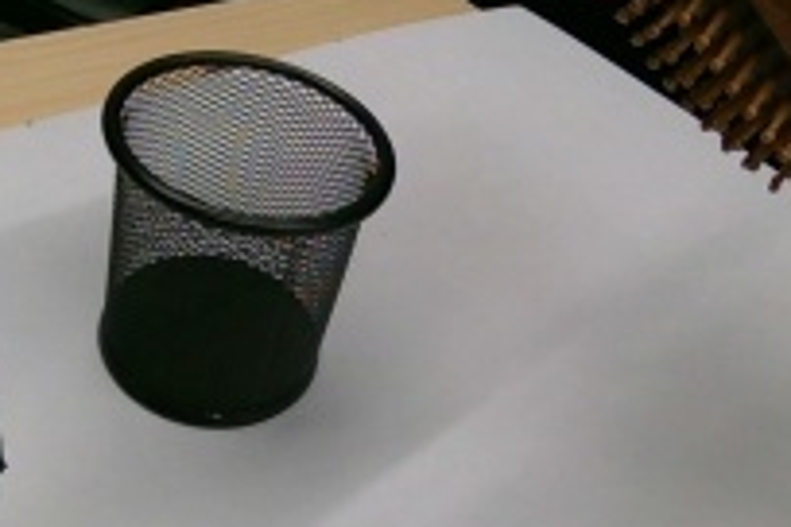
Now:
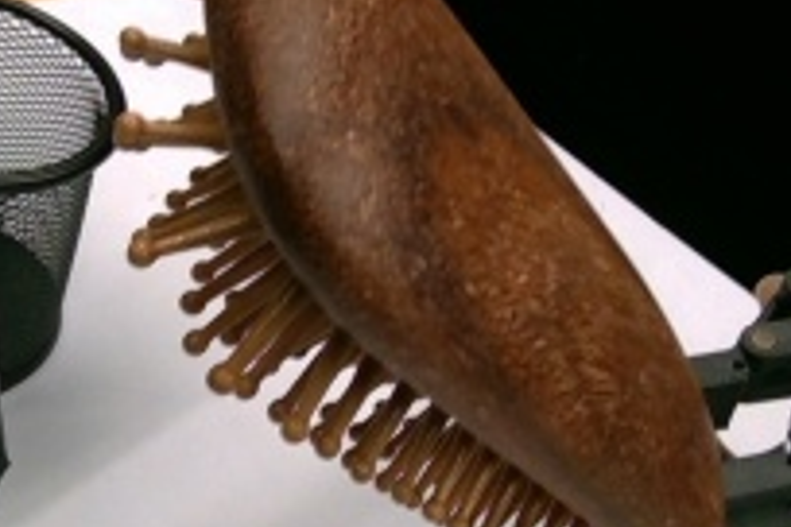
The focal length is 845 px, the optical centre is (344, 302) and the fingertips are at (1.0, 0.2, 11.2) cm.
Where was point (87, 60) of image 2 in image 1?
[354, 114]
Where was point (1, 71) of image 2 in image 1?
[282, 127]
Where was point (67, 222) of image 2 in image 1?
[334, 268]
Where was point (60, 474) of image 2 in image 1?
[319, 496]
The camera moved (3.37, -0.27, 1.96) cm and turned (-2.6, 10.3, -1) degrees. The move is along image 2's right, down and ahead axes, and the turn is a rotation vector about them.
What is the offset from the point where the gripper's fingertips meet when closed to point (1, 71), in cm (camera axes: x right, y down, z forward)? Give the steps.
In image 1: (282, 127)
Lens distortion: small
Corrected for the turn = (282, 127) rotated by (2.6, -10.3, 1) degrees = (128, 78)
Parallax in x = 128 - 1 = 127 px
Pixels from centre = 128 - 344 = -216 px
Depth = (focal length * move right - pixels from centre * move ahead) / parallax = (845 * 3.37 - (-216) * 1.96) / 127 = (2847.65 - (-423.36)) / 127 = 3271.01 / 127 = 25.8 cm
Right of the camera = (x - centre x) * depth / focal length = (1 - 344) * 25.8 / 845 = -10.5 cm
Down from the camera = (y - centre y) * depth / focal length = (71 - 302) * 25.8 / 845 = -7.1 cm
From the fingertips = (right, down, depth) - fingertips = (-10.5, -7.1, 25.8) - (1.0, 0.2, 11.2) = (-11.5, -7.3, 14.6) cm
Between the fingers? no
